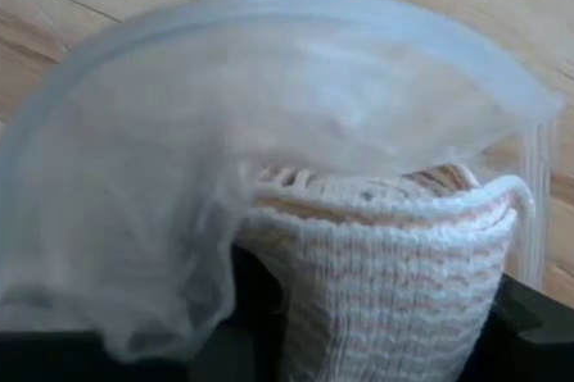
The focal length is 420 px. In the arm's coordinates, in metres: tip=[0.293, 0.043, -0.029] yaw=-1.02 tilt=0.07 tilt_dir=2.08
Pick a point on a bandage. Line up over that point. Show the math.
Bandage: pixel (393, 277)
Going straight down, the gripper lands at: (355, 243)
Gap right in the image ≈ 0.004 m
Gap up in the image ≈ 0.018 m (measured parallel to the ground, though from here the point appears below the landing spot)
Image right, in the arm's axes = (cos(yaw), sin(yaw)) = (cos(-1.02), sin(-1.02)) = (0.523, -0.852)
Image up, in the arm's axes = (-sin(yaw), cos(yaw)) = (0.852, 0.523)
Move = gap right × image right + gap up × image up = 0.004 × (0.523, -0.852) + 0.018 × (0.852, 0.523) = (0.017, 0.006) m
New position = tip + move = (0.293, 0.043) + (0.017, 0.006) = (0.310, 0.049) m
Distance to move = √(0.017² + 0.006²) = 0.018 m
Lined up before the move (within 0.02 m)? 0.018 < 0.02, so yes
